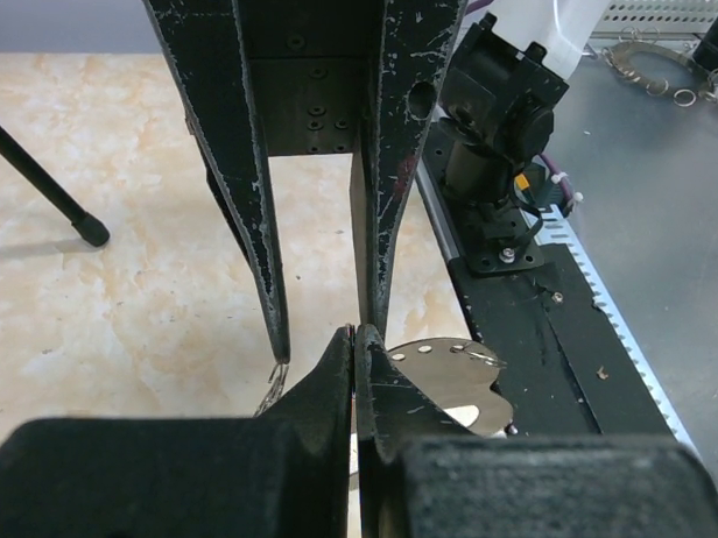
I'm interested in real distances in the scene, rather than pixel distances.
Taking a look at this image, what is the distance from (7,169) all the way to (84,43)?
0.690 feet

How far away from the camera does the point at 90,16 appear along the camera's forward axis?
57.1 centimetres

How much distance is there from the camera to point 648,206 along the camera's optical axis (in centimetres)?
50.7

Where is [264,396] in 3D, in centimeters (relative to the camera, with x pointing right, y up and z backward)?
(-6.4, -8.6, -34.0)

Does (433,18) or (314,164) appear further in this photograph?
(314,164)

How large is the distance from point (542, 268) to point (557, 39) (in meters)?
0.183

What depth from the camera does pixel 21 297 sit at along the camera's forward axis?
362mm

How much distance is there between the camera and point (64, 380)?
32.9 cm

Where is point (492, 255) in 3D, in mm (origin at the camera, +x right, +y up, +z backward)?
(113, 11, -429)

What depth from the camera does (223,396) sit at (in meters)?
0.336

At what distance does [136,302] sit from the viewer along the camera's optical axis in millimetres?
371

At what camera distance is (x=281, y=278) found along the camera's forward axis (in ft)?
0.494

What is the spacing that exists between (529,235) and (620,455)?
16.69 inches

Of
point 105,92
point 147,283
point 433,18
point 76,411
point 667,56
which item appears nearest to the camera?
point 433,18

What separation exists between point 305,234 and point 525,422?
22.7 cm

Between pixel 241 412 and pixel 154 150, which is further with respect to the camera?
pixel 154 150

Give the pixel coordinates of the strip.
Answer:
[455, 372]

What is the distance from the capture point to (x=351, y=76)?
143mm
